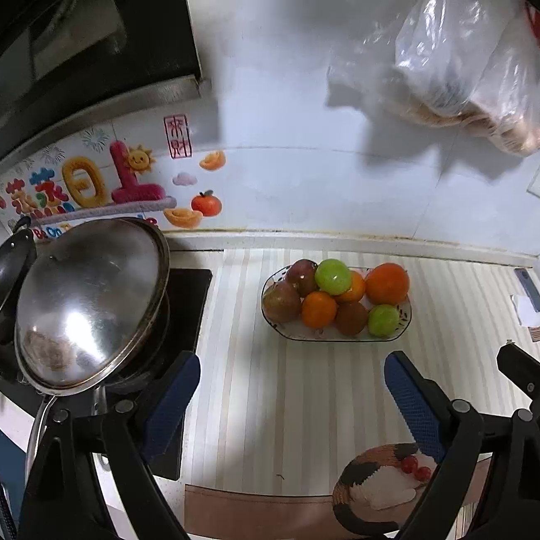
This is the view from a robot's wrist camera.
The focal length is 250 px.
would the green apple seen at (331, 274) be more than 10 cm across
Yes or no? Answer: No
In three-dimensional space, how far apart are the green apple seen at (331, 274) and the plate seen at (294, 330)? No need to be exact. Answer: Taking depth into account, the green apple seen at (331, 274) and the plate seen at (294, 330) are 11 cm apart.
